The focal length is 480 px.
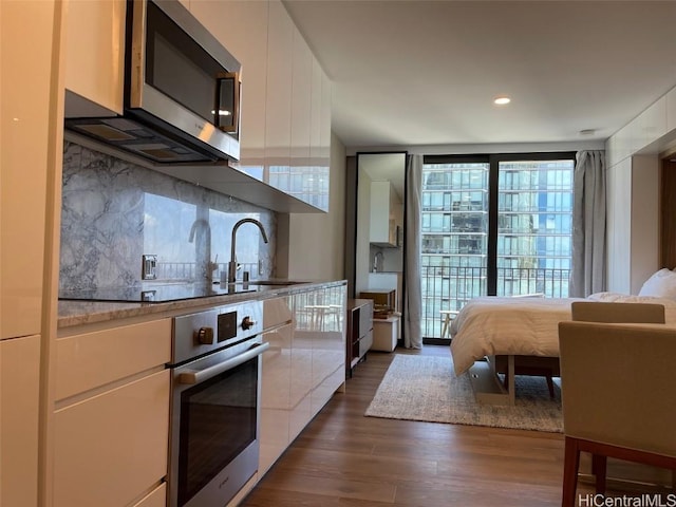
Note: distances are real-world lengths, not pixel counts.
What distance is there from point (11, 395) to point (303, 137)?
8.86ft

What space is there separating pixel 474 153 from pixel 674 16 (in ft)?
10.6

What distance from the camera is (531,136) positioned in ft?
17.9

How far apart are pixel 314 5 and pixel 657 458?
267 centimetres

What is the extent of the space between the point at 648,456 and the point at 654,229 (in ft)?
12.2

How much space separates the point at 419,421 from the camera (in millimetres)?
3168

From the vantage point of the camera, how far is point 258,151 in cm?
243

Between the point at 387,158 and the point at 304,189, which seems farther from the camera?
the point at 387,158

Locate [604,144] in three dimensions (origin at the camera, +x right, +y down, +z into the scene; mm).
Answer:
(3107, -1274, 5555)

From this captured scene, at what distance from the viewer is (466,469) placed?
8.01ft

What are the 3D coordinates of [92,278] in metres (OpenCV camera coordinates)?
(-0.93, 0.09, 1.80)

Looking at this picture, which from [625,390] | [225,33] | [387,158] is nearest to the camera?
[625,390]

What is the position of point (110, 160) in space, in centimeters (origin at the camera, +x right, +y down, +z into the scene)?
(-92, -38, 192)

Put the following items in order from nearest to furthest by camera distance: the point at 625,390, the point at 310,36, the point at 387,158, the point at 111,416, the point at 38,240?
1. the point at 38,240
2. the point at 111,416
3. the point at 625,390
4. the point at 310,36
5. the point at 387,158

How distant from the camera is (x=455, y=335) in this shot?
410 centimetres

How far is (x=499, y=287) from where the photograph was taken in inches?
238

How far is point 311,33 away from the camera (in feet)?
9.98

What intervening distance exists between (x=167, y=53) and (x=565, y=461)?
204 centimetres

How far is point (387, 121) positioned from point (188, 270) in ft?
10.3

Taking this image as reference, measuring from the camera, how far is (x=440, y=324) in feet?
20.8

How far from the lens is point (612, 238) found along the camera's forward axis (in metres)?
5.29

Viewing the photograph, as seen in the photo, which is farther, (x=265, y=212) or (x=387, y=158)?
(x=387, y=158)

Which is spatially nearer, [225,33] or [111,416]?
[111,416]
